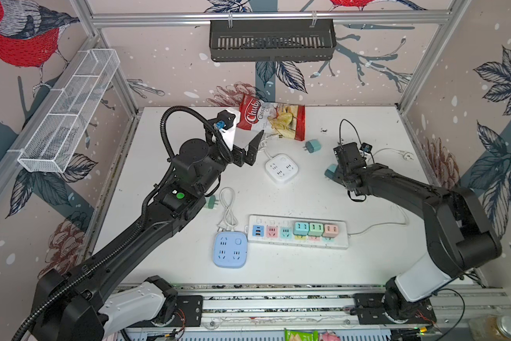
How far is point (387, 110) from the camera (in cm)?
121.6
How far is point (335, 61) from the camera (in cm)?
111.8
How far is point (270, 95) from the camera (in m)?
1.237
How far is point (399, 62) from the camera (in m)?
1.099
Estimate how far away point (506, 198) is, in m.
0.743
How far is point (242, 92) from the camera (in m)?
1.228
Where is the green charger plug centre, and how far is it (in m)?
(315, 229), 0.819 m
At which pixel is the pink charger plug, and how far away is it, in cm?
(331, 230), 81.8 cm
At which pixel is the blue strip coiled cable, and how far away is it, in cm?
(230, 220), 90.3 cm
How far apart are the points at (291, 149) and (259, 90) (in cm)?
30.8
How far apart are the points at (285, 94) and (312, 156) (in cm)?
31.9
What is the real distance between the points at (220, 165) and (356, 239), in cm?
52.6
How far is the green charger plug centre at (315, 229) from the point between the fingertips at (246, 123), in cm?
38.0
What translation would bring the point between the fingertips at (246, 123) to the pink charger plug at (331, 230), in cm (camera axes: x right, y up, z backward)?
24.3, -30.7, -10.6
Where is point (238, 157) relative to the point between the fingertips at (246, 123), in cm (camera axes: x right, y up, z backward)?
-1.7, -7.9, 7.0
